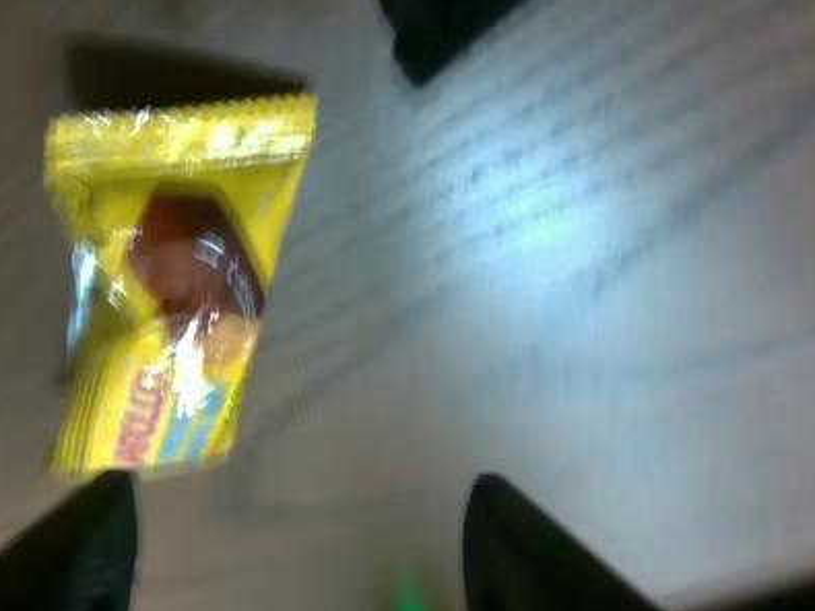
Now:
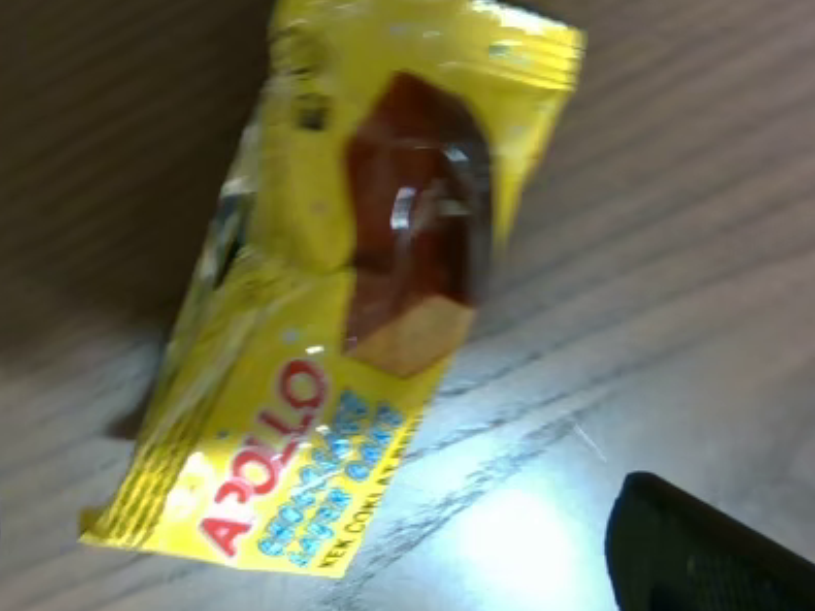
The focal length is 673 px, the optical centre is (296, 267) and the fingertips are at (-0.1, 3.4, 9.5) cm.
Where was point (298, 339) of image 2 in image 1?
[136, 361]
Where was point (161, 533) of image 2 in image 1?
[92, 459]
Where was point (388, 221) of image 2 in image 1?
[174, 286]
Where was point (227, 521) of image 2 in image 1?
[131, 448]
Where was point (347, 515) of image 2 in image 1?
[215, 428]
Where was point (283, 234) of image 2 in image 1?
[106, 309]
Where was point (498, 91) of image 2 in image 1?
[243, 177]
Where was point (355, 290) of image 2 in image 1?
[166, 326]
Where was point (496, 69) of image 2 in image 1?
[238, 161]
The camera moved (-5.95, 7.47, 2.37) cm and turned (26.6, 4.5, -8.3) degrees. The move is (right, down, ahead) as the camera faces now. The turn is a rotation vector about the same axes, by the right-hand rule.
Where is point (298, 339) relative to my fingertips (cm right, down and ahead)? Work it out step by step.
Match in image 1: (136, 361)
Lens distortion: small
Without the rotation = (136, 361) rotated by (-26.6, -4.5, 8.3) degrees = (0, 700)
Shift in y = 700 - 339 = 361 px
Pixels from centre = 700 - 267 = 433 px
Depth = (focal length * move down - pixels from centre * move ahead) / shift = (673 * 7.47 - 433 * 2.37) / 361 = (5027.31 - 1026.21) / 361 = 4001.1 / 361 = 11.1 cm
Right of the camera = (x - centre x) * depth / focal length = (298 - 296) * 11.1 / 673 = 0.0 cm
Down from the camera = (y - centre y) * depth / focal length = (339 - 267) * 11.1 / 673 = 1.2 cm
From the fingertips = (right, down, depth) - fingertips = (0.0, 1.2, 11.1) - (-0.1, 3.4, 9.5) = (0.1, -2.2, 1.6) cm
Between the fingers? no
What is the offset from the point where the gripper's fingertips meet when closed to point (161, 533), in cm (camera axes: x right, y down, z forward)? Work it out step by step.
Match in image 1: (92, 459)
Lens distortion: small
Without the rotation = (92, 459) rotated by (-26.6, -4.5, 8.3) degrees = (-101, 846)
Shift in y = 846 - 533 = 313 px
Pixels from centre = 846 - 267 = 579 px
Depth = (focal length * move down - pixels from centre * move ahead) / shift = (673 * 7.47 - 579 * 2.37) / 313 = (5027.31 - 1372.23) / 313 = 3655.08 / 313 = 11.7 cm
Right of the camera = (x - centre x) * depth / focal length = (161 - 296) * 11.7 / 673 = -2.3 cm
Down from the camera = (y - centre y) * depth / focal length = (533 - 267) * 11.7 / 673 = 4.6 cm
From the fingertips = (right, down, depth) - fingertips = (-2.3, 4.6, 11.7) - (-0.1, 3.4, 9.5) = (-2.2, 1.2, 2.2) cm
Between the fingers? no
